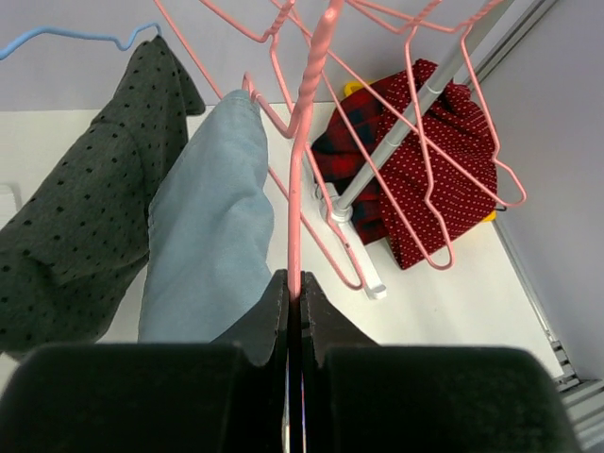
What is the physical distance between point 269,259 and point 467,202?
0.391m

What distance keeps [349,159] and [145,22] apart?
41.6 centimetres

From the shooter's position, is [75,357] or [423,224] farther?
[423,224]

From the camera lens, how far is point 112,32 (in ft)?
1.847

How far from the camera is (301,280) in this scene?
0.415 ft

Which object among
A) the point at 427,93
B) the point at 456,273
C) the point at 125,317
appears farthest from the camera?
the point at 456,273

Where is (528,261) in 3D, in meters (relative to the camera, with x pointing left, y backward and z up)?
(-0.544, -0.879, -0.077)

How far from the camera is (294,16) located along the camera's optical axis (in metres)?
0.608

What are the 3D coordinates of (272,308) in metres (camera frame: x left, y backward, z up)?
(0.008, -0.100, -0.021)

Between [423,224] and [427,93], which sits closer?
[427,93]

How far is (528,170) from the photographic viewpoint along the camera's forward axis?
0.841 meters

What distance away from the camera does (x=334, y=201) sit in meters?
0.717

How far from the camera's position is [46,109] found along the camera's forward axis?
661mm

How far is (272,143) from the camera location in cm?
77.0

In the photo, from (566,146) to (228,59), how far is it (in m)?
0.705

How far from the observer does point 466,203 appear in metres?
0.699

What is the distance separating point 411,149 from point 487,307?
0.370 m
